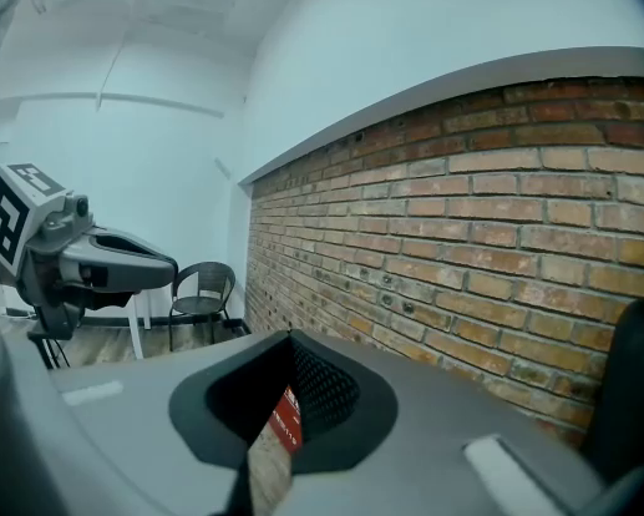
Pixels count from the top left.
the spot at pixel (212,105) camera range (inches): 49.4
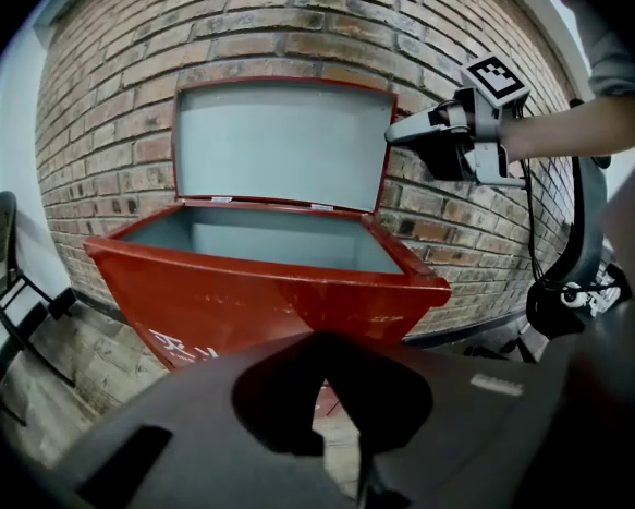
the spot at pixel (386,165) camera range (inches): 9.5
